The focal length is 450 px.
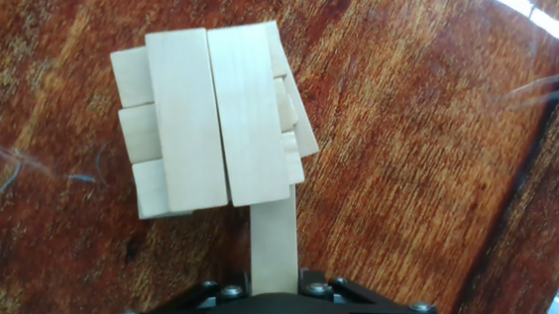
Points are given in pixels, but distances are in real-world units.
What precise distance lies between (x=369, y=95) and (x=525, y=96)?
106 mm

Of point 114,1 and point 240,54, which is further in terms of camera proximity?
point 114,1

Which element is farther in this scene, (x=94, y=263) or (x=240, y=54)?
(x=94, y=263)

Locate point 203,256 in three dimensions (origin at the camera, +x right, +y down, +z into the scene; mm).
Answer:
(-49, 65, 293)

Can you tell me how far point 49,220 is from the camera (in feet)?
0.941

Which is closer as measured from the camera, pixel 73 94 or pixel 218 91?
pixel 218 91

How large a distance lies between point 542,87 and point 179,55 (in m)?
0.247

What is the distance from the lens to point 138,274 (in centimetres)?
29.1

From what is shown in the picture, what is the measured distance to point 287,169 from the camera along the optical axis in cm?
19.9

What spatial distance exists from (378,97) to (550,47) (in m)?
0.122

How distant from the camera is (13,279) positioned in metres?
0.287

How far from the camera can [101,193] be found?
0.288 metres

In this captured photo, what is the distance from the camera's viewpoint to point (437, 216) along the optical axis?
300 mm

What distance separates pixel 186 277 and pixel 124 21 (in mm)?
169

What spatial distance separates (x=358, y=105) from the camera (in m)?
0.295

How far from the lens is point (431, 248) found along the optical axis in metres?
0.300

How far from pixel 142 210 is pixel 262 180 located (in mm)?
57

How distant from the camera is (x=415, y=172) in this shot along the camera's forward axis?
299 mm

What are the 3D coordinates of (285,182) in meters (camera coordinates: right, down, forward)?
(0.003, 0.011, 0.193)

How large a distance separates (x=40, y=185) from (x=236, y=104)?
6.64 inches

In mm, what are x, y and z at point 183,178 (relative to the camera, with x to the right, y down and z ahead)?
(-41, 9, 190)
